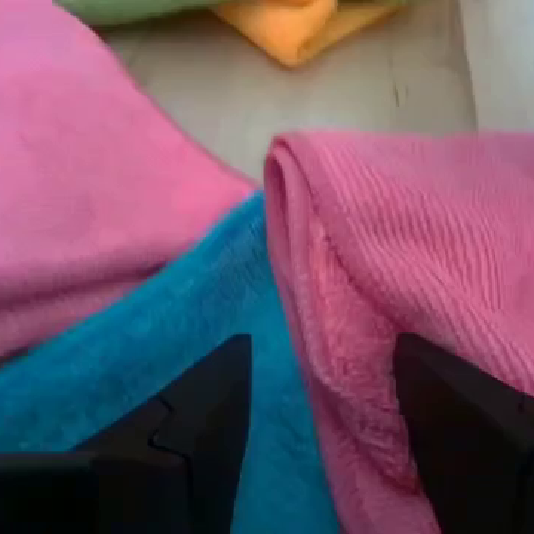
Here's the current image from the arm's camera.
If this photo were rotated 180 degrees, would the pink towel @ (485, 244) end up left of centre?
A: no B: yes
B
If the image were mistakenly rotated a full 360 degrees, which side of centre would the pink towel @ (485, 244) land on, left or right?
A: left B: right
B
